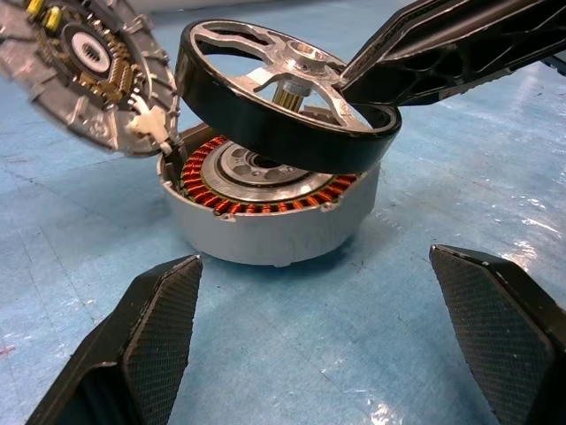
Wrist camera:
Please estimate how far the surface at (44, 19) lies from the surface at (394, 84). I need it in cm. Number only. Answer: 11.4
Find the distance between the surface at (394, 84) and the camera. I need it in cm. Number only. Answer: 10.2
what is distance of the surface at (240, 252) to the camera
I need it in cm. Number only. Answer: 12.4
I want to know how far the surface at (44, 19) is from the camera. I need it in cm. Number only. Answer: 11.2
